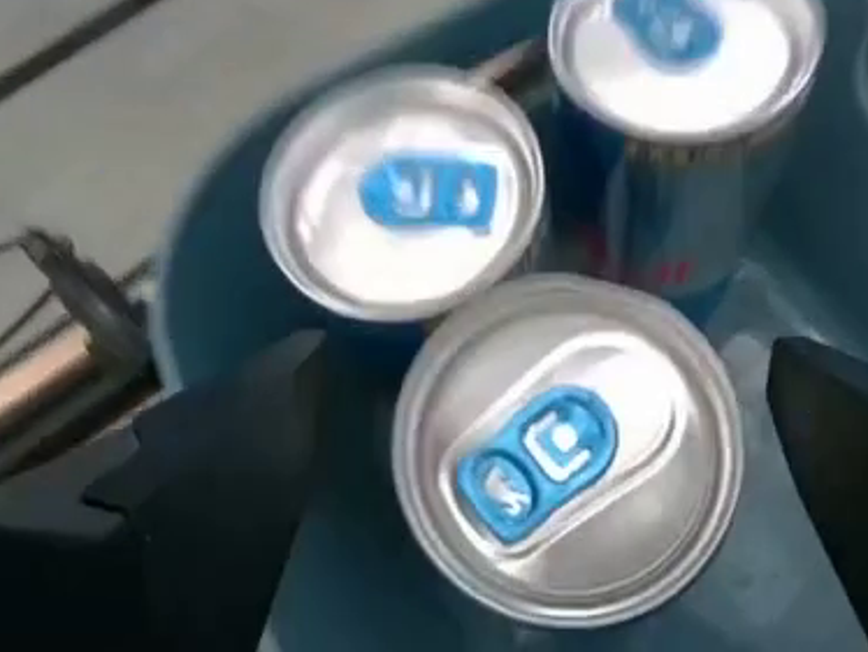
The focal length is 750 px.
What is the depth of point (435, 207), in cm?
13.7
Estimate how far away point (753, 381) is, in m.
0.249
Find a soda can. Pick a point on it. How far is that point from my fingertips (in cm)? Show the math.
Where the fingertips would meet: pixel (552, 373), depth ≈ 11.0 cm
Soda can: pixel (690, 22), depth ≈ 15.3 cm
Forward = object depth - fingertip depth = 15.3 - 11.0 = 4.3 cm
Right of the fingertips ≈ 3.2 cm
Down from the fingertips ≈ -6.4 cm
Total distance = sqrt(forward^2 + right^2 + down^2) = sqrt(4.3^2 + 3.2^2 + (-6.4)^2) = 8.3 cm
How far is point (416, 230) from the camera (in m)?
0.136
